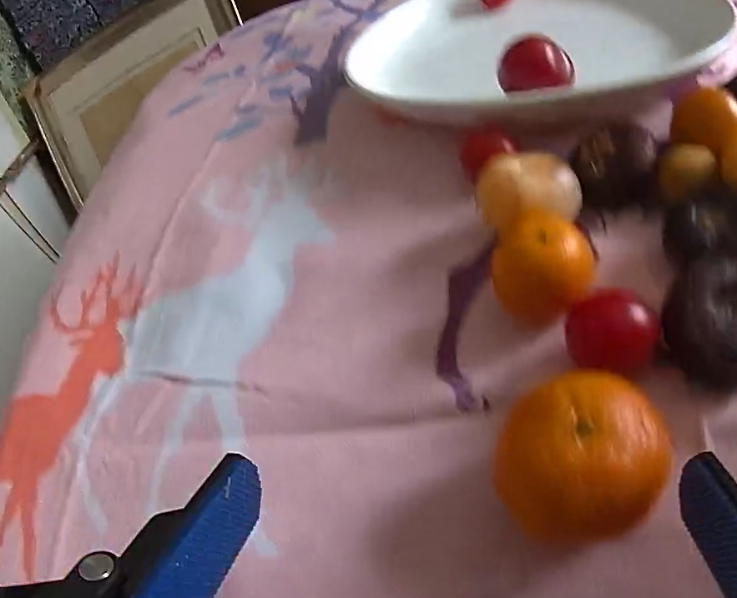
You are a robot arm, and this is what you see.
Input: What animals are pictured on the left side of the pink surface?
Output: Antlered deer are printed there, one orange-red and one pale grey.
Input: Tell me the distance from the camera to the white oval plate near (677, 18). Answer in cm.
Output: About 26.4 cm.
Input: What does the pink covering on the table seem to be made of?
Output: Fabric
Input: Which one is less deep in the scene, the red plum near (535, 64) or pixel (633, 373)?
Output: Pixel (633, 373).
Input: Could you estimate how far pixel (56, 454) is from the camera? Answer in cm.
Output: About 21.8 cm.
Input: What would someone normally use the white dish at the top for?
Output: Holding or serving food
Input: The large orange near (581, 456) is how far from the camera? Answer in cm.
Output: About 10.3 cm.
